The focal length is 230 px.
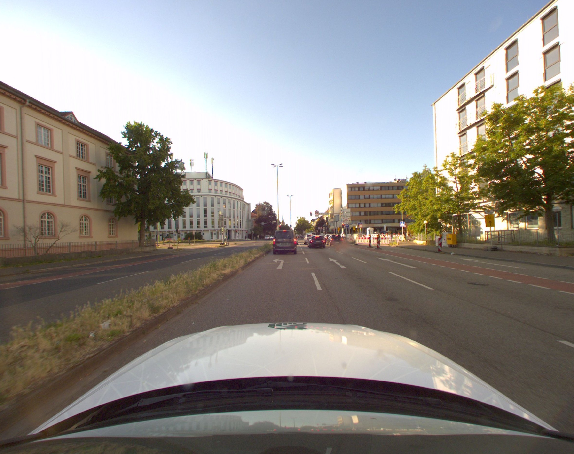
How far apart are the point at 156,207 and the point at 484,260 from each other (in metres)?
29.8

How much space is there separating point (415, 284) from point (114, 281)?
33.2ft

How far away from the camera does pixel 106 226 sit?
26.7m

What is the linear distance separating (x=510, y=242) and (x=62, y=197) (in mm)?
37149

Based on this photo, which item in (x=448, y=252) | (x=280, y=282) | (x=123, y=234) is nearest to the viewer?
(x=280, y=282)

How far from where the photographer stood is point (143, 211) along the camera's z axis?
28741 mm

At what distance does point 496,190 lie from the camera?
1572 cm

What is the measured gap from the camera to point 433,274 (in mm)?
8500

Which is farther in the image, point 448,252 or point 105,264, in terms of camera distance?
point 448,252

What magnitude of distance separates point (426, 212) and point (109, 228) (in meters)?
36.9

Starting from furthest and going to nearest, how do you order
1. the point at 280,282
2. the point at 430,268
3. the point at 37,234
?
the point at 37,234 → the point at 430,268 → the point at 280,282

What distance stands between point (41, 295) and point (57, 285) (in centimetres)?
210

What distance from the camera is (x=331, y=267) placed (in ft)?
34.9

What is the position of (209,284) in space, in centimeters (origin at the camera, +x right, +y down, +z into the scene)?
(-214, 158, 643)

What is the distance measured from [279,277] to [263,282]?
1.03 m

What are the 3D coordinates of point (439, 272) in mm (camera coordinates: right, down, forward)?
(5869, 1724, 9048)

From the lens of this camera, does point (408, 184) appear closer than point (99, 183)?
No

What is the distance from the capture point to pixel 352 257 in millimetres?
15205

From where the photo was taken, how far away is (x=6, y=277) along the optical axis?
1149cm

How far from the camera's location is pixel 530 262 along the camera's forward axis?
11.8 meters

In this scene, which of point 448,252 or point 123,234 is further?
point 123,234

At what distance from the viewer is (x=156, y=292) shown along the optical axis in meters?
5.10

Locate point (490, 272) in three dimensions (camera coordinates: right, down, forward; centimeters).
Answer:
(772, 170, 894)
